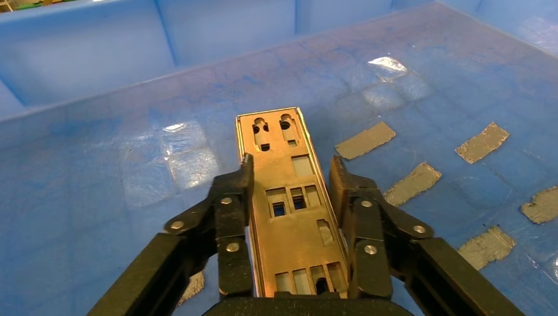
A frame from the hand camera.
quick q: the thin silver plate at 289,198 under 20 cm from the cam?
yes
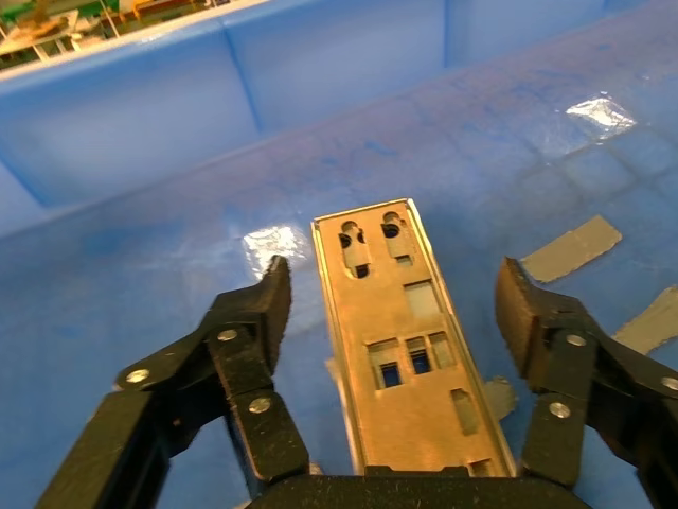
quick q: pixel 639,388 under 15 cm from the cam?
yes
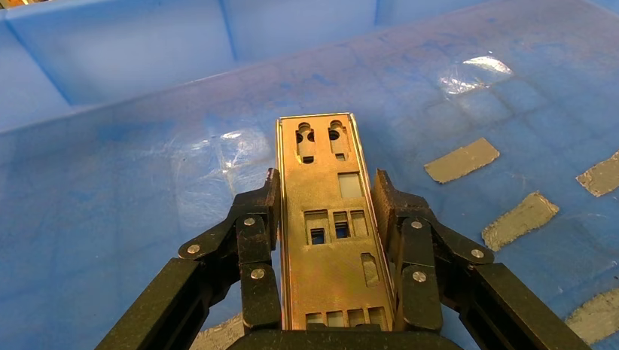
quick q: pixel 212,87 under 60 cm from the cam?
yes
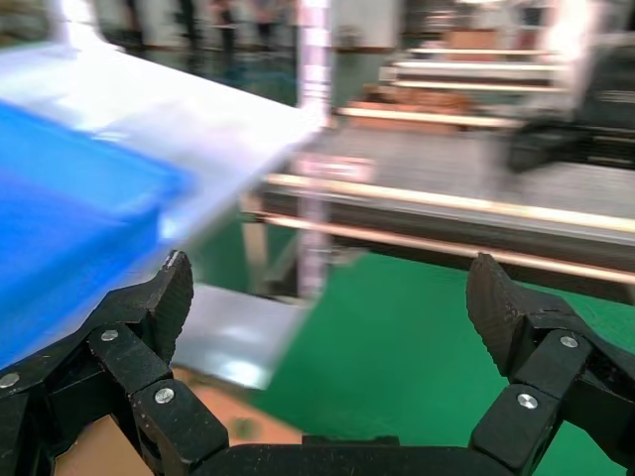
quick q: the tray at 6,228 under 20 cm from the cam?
no
